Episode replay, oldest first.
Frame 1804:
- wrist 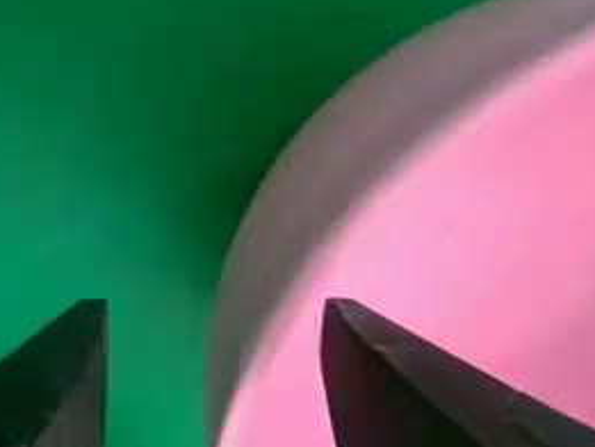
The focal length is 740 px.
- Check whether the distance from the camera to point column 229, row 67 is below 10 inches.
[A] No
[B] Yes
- [B] Yes
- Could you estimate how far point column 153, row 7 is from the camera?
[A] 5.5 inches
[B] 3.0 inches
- [A] 5.5 inches
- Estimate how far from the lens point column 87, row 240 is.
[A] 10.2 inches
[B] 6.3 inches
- [B] 6.3 inches
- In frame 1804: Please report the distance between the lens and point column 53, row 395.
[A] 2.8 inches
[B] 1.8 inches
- [A] 2.8 inches
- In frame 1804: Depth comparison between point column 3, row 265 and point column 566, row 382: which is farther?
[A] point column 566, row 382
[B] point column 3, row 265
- [A] point column 566, row 382
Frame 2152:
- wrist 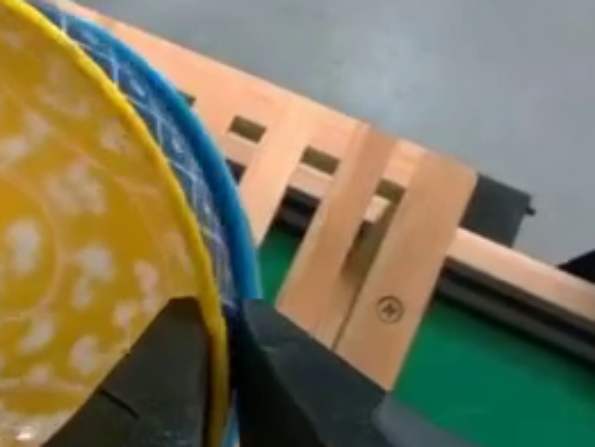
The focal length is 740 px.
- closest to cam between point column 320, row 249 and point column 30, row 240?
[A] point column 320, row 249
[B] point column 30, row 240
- [B] point column 30, row 240
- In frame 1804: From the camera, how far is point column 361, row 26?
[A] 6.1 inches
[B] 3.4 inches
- [A] 6.1 inches
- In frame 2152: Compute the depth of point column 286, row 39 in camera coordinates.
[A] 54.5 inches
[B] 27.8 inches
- [A] 54.5 inches
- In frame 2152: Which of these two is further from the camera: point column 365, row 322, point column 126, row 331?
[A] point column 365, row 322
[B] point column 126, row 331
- [A] point column 365, row 322
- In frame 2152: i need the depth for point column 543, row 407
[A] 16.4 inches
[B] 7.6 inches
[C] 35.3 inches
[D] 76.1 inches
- [A] 16.4 inches
